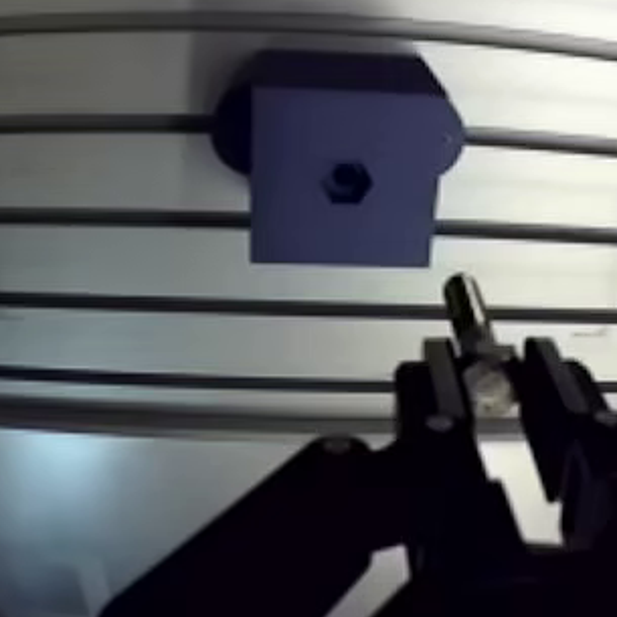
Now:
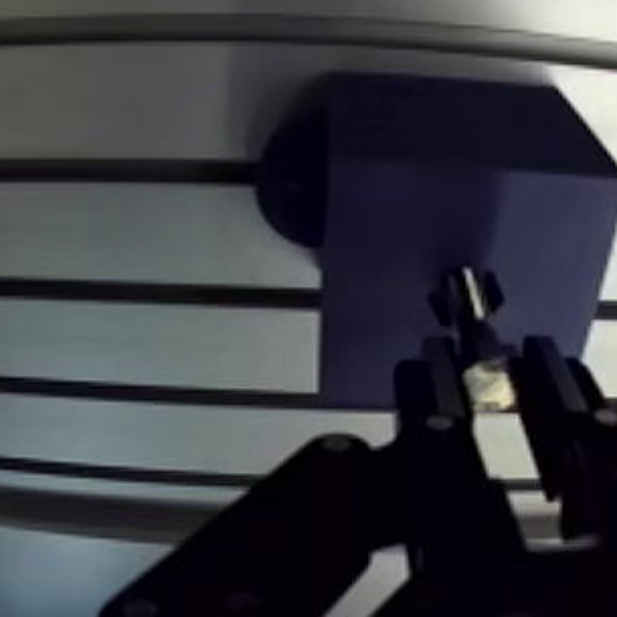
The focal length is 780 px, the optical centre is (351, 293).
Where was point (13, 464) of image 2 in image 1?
[21, 374]
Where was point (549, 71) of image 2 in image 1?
[417, 46]
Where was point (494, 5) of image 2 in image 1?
[378, 0]
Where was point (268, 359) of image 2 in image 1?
[217, 270]
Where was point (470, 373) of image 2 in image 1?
moved
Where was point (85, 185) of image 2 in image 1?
[93, 134]
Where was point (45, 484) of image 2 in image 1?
[47, 391]
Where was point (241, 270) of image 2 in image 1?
[204, 198]
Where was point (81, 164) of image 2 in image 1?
[91, 121]
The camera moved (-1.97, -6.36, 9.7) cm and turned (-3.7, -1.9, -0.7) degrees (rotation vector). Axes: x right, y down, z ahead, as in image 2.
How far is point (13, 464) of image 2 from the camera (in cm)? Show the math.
Same point in image 1: (21, 374)
Lens distortion: too large to triangulate
Depth by eye ~ 33.8 cm
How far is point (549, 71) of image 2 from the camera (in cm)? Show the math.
Same point in image 1: (417, 46)
Lens distortion: too large to triangulate
Depth by eye ~ 23.8 cm
